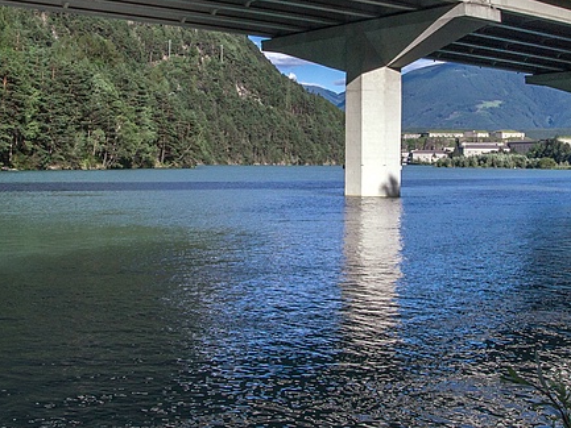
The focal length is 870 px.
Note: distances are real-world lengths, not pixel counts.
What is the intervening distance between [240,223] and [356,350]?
22293 mm

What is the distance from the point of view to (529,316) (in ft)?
45.0

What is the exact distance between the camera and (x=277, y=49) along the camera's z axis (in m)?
56.4

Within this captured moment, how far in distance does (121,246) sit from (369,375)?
49.5 ft

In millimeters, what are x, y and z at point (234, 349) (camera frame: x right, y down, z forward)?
(-652, 1735, 11509)

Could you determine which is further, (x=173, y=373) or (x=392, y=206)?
(x=392, y=206)

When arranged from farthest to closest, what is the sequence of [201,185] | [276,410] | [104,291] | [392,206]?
[201,185]
[392,206]
[104,291]
[276,410]

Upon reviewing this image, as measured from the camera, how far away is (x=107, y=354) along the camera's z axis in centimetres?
1120

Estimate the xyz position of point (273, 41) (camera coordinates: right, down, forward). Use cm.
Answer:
(-77, -1139, 5643)

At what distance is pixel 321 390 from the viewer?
9509 millimetres

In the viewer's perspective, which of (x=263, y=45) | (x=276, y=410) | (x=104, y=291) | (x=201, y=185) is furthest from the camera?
(x=201, y=185)

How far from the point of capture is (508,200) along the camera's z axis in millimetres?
50287

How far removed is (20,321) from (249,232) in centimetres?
1642

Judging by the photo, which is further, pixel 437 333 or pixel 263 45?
pixel 263 45

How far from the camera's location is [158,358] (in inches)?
433

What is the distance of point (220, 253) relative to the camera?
22843mm

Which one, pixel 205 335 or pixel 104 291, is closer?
pixel 205 335

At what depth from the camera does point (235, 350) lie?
1144cm

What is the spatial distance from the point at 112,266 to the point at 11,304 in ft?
16.7

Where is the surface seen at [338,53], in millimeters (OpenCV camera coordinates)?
(3266, -9936, 52753)

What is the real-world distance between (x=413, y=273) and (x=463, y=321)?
585 centimetres

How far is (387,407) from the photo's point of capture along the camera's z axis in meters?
8.88

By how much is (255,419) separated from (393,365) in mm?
2624
